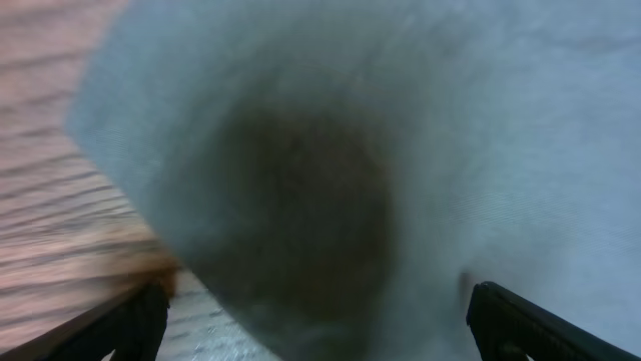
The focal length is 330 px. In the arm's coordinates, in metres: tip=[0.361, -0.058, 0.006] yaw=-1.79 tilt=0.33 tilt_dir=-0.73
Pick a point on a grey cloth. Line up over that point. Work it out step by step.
Grey cloth: pixel (371, 153)
Spot straight below the gripper: (310, 278)
Gap right in the image ≈ 0.019 m
Gap up in the image ≈ 0.041 m
Image right, in the arm's axes = (cos(yaw), sin(yaw)) = (cos(-1.79), sin(-1.79)) = (-0.217, -0.976)
Image up, in the arm's axes = (-sin(yaw), cos(yaw)) = (0.976, -0.217)
Move = gap right × image right + gap up × image up = 0.019 × (-0.217, -0.976) + 0.041 × (0.976, -0.217) = (0.036, -0.027) m
Target = tip + move = (0.361, -0.058) + (0.036, -0.027) = (0.397, -0.085) m
Length of the move = √(0.036² + (-0.027)²) = 0.045 m
Lined up already (within 0.02 m)? 0.045 ≥ 0.02, so no
